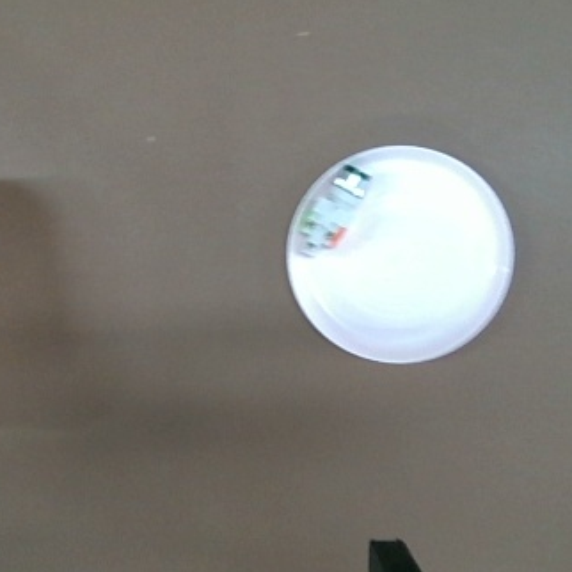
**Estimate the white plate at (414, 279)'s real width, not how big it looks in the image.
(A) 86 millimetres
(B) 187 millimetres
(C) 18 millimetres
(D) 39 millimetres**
B

